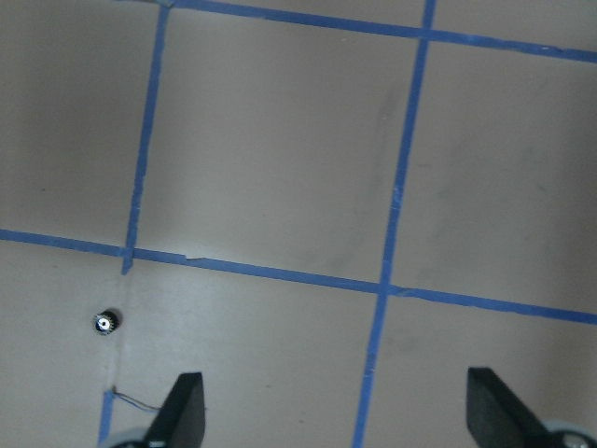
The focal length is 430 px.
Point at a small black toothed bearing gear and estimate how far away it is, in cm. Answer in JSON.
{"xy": [106, 321], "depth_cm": 41.7}
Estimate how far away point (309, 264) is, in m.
0.412
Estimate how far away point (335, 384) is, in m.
0.417
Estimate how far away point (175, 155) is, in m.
0.411
